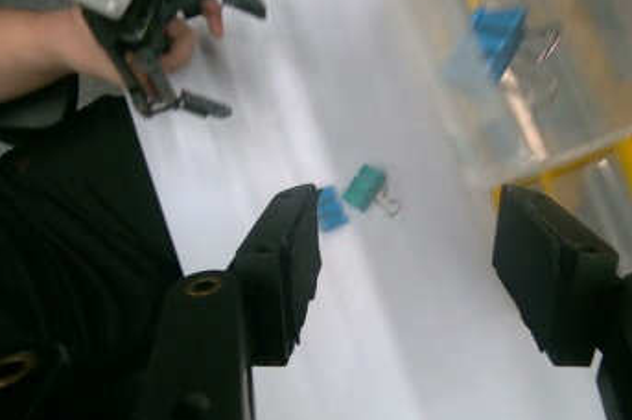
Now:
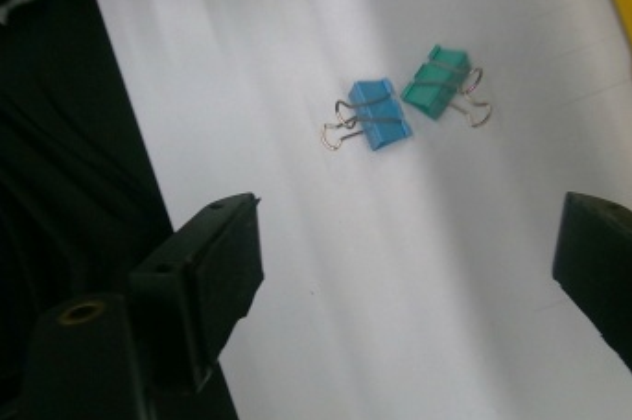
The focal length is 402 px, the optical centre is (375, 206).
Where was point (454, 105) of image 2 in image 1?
[376, 203]
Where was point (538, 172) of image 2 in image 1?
[430, 245]
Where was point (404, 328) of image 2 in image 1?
[344, 351]
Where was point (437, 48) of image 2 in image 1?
[364, 166]
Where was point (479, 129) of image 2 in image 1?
[393, 218]
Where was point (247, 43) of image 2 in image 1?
[240, 160]
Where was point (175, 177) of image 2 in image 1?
[189, 250]
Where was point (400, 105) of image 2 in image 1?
[341, 202]
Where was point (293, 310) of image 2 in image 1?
hidden
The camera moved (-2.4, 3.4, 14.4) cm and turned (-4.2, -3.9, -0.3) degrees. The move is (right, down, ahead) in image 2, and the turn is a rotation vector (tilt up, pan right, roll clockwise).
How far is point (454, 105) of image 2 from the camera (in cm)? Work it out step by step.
Same point in image 1: (376, 203)
Lens distortion: small
Without the rotation = (376, 203) rotated by (4.2, 3.9, 0.3) degrees = (404, 173)
Parallax in y = 173 − 105 = 68 px
Pixels from centre = 173 − 206 = -33 px
Depth = (focal length × move down − pixels from centre × move ahead) ÷ parallax = (402 × 3.4 − (-33) × 14.4) ÷ 68 = (1366.8 − (-475.2)) ÷ 68 = 1842 ÷ 68 = 27.1 cm
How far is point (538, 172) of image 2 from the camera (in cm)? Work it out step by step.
Same point in image 1: (430, 245)
Lens distortion: small
Without the rotation = (430, 245) rotated by (4.2, 3.9, 0.3) degrees = (458, 216)
Parallax in x = 458 − 538 = -80 px
Pixels from centre = 458 − 375 = 83 px
Depth = (focal length × move right − pixels from centre × move ahead) ÷ parallax = (402 × (-2.4) − 83 × 14.4) ÷ (-80) = (-964.8 − 1195.2) ÷ (-80) = -2160 ÷ (-80) = 27.0 cm
